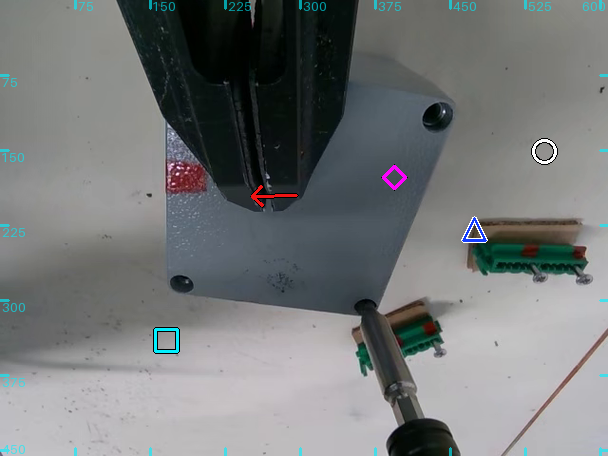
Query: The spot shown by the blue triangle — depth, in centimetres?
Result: The depth of the spot shown by the blue triangle is 17.9 centimetres.
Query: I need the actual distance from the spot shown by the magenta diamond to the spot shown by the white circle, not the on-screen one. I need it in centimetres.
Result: The distance of the spot shown by the magenta diamond from the spot shown by the white circle is about 10.3 centimetres.
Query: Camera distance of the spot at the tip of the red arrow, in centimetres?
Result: The spot at the tip of the red arrow lies at roughly 9.5 centimetres from the camera.
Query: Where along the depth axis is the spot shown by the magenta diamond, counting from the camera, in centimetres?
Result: Along the camera's viewing axis, the spot shown by the magenta diamond is 10.1 centimetres out.
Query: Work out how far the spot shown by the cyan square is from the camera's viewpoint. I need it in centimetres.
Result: The spot shown by the cyan square is at a depth of 22.0 centimetres.
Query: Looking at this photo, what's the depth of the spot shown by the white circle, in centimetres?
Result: From the look of it, the spot shown by the white circle is 16.2 centimetres from the camera.
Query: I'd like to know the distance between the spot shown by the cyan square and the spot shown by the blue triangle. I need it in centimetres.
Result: As the crow flies, the spot shown by the cyan square to the spot shown by the blue triangle is 18.1 centimetres.
